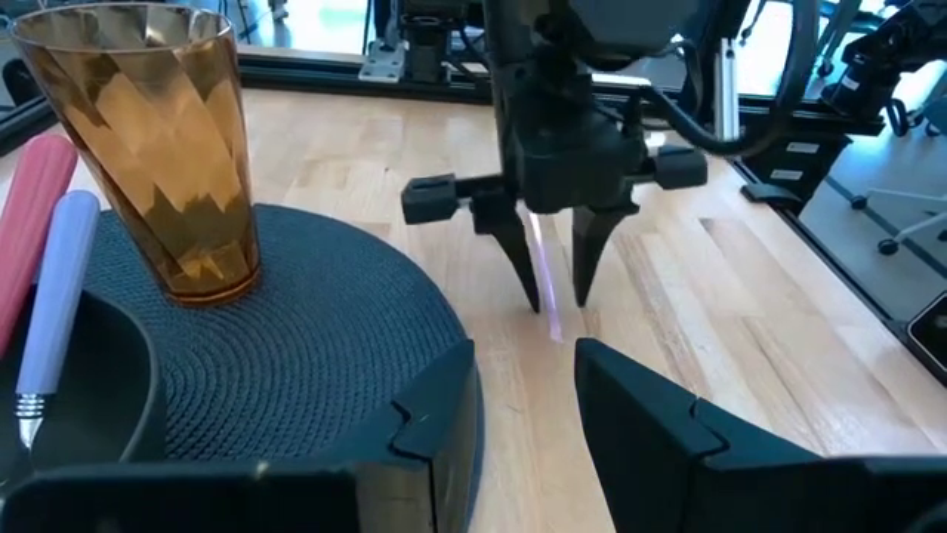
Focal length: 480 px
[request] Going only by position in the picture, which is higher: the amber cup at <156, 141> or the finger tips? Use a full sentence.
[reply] The amber cup at <156, 141> is higher in the picture.
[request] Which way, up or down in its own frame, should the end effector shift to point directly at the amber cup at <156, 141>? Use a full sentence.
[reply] In the gripper's own frame, pointing straight at the amber cup at <156, 141> requires the gripper to move up.
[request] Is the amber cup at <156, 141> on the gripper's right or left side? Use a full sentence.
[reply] Horizontally, the amber cup at <156, 141> is offset from the gripper to the left.
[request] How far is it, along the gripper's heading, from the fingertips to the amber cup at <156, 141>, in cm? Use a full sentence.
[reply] In the pointing direction, the distance still to close between the jaws and the amber cup at <156, 141> is 14.0 cm.
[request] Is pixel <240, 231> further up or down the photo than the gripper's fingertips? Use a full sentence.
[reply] In the photo, pixel <240, 231> appears further up.
